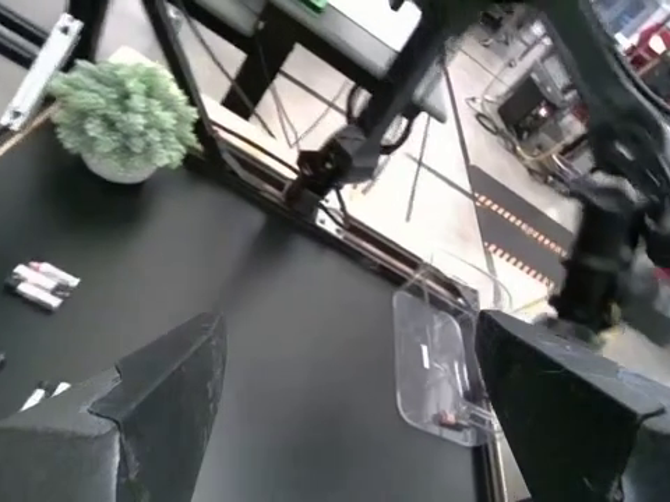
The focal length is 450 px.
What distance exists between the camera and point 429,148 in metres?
3.599

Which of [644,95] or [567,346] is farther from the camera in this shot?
[644,95]

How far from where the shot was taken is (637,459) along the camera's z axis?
0.063m

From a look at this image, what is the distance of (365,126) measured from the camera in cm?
60.4

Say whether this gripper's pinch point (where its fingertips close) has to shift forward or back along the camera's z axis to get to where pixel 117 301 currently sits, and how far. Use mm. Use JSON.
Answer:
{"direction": "forward", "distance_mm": 352}

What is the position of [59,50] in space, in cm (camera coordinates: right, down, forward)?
(-32.8, -23.9, 51.3)

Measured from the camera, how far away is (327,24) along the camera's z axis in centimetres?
94.5

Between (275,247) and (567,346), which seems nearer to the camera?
(567,346)

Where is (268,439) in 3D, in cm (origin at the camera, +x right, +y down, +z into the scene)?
(-7.0, 19.9, 46.9)

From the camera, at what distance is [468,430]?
657mm

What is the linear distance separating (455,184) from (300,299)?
10.069 ft

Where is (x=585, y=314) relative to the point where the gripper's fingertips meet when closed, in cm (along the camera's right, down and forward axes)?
(23.1, 4.0, 32.8)

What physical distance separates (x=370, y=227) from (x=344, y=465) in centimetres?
39.7

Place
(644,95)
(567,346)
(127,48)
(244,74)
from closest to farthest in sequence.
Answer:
(567,346), (644,95), (127,48), (244,74)

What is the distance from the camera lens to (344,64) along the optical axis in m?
0.950

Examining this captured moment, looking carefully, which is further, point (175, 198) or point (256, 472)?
point (175, 198)

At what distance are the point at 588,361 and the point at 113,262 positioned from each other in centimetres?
49.9

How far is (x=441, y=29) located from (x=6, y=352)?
551 mm

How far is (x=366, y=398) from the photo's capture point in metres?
0.588

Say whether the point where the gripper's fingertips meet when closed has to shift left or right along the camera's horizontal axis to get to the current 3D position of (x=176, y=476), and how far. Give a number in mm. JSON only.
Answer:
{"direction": "left", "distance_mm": 31}

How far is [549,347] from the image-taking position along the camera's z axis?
0.280ft

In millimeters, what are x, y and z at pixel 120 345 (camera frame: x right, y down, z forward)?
(-215, 95, 437)

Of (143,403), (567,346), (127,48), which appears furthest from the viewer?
(127,48)

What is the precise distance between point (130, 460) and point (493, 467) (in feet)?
2.247

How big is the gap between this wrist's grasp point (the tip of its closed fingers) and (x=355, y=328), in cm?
55.1

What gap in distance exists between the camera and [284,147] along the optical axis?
0.783 metres

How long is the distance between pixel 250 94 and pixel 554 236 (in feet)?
12.189
